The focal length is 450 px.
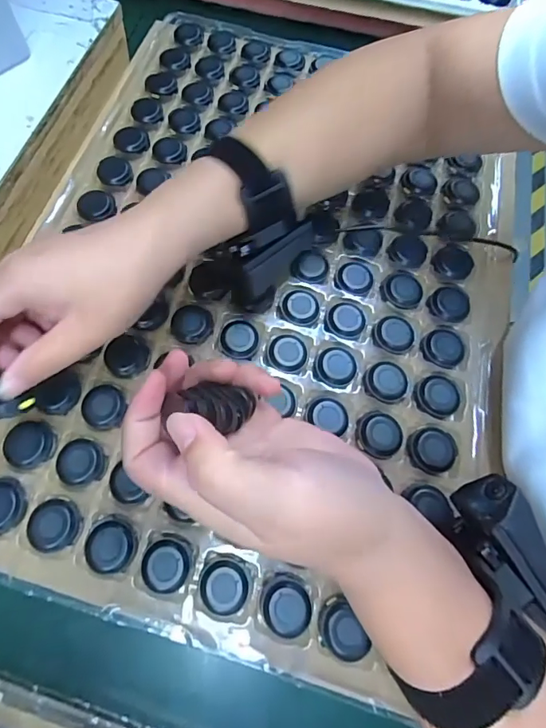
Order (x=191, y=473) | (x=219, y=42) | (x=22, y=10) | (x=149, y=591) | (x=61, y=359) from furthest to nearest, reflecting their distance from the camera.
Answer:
(x=219, y=42) → (x=22, y=10) → (x=149, y=591) → (x=61, y=359) → (x=191, y=473)

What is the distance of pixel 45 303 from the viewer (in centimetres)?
22.7

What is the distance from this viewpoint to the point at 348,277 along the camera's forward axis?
0.353 meters

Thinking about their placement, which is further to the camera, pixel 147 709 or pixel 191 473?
pixel 147 709

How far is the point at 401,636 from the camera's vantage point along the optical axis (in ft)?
0.713

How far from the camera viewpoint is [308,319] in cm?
34.0

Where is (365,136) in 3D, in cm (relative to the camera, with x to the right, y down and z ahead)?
(5.8, -14.5, 27.2)

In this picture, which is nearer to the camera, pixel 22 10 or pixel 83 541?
pixel 83 541

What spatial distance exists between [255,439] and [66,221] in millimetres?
247

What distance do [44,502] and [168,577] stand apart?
89 mm

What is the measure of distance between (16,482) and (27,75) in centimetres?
30.5

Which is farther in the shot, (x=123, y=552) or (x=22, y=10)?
(x=22, y=10)

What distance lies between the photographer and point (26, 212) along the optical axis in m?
0.329

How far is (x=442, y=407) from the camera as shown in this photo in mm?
330

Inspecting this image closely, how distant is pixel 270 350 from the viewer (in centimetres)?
33.1

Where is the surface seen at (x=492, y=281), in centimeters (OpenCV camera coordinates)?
(17.2, -6.9, 36.8)

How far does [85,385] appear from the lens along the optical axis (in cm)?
30.8

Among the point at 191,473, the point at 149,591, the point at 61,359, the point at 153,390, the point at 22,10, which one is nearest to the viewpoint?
the point at 191,473

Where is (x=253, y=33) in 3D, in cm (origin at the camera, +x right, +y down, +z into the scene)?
(-2.0, -34.3, 42.3)

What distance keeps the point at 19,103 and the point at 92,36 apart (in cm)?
9.4

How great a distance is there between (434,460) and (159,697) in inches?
8.51

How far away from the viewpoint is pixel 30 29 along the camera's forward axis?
329mm
